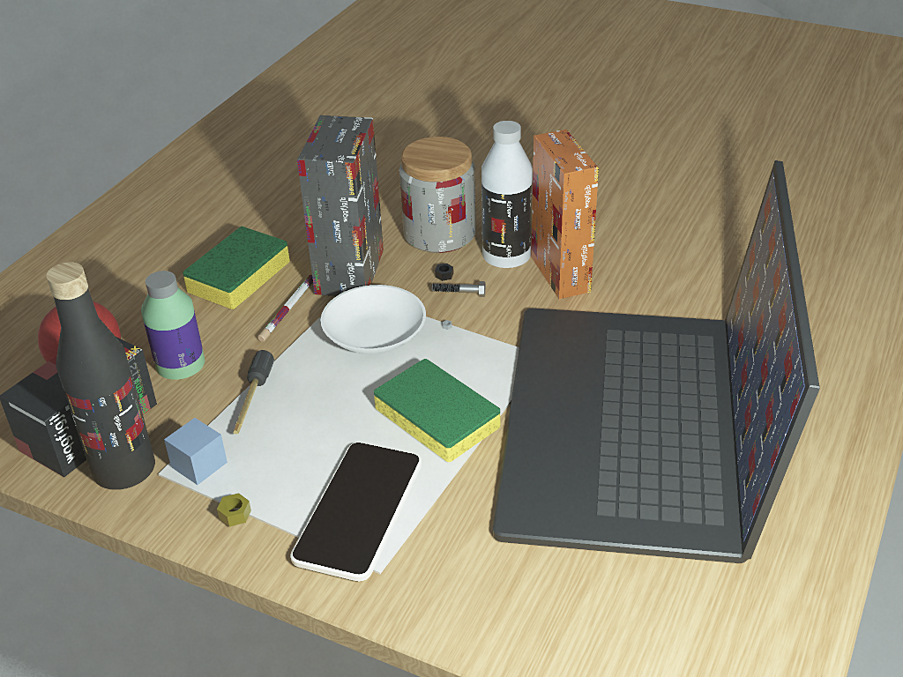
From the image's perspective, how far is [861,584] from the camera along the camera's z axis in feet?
3.151

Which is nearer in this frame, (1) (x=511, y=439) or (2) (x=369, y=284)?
(1) (x=511, y=439)

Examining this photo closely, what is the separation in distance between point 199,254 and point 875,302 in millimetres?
781

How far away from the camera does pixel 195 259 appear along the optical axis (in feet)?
4.447

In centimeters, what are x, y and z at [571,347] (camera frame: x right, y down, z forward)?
(12.6, 1.0, 119.1)

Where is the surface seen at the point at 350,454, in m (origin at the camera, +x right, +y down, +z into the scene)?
(-0.096, 0.110, 1.081)

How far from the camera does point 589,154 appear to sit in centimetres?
151.8

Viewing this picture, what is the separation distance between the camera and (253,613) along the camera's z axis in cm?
200.3

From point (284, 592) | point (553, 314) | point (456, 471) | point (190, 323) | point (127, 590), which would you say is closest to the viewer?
point (284, 592)

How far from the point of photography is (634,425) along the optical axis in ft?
3.601

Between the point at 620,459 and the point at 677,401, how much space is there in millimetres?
101

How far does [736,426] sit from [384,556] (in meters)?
0.355

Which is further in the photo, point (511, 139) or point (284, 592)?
point (511, 139)

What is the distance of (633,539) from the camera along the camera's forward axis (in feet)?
3.247

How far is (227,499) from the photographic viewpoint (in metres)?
1.033

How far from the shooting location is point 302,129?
5.228 ft

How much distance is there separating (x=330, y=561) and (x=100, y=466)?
24.3 cm
